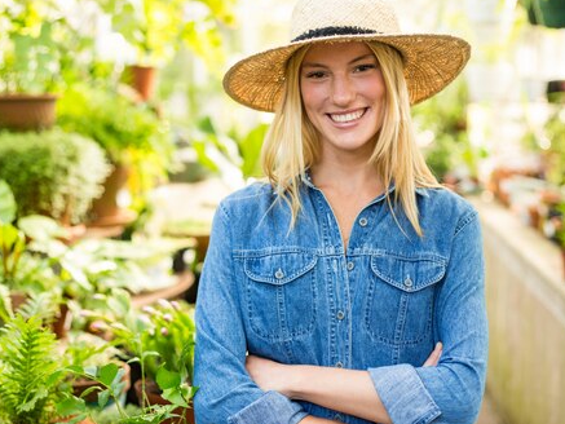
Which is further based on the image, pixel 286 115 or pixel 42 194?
pixel 42 194

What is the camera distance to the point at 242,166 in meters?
5.66

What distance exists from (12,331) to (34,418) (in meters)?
0.32

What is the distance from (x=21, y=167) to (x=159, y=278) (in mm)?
791

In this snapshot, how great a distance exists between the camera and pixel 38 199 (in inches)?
173

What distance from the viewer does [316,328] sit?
76.5 inches

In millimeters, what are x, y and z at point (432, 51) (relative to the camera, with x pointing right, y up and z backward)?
(322, 346, -2097)

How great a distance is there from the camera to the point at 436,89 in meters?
2.29

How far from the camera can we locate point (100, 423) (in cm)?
268

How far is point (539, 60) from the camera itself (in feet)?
32.3

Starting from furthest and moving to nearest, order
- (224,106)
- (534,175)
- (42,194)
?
(224,106) → (534,175) → (42,194)

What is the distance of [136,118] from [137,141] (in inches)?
5.3

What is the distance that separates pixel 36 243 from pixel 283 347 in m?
1.99

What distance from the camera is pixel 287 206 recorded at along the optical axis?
2020mm

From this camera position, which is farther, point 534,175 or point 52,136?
point 534,175

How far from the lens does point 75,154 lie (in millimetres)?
4486

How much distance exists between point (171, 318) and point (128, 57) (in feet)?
16.1

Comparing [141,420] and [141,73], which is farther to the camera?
[141,73]

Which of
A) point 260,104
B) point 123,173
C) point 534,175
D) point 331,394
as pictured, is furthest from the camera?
point 534,175

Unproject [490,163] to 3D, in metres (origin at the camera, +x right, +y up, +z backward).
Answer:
(1.69, 0.39, -7.94)

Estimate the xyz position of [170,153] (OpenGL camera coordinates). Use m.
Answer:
(-0.65, 0.34, -5.65)

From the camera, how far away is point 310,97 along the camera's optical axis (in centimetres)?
200

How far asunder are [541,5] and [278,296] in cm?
257
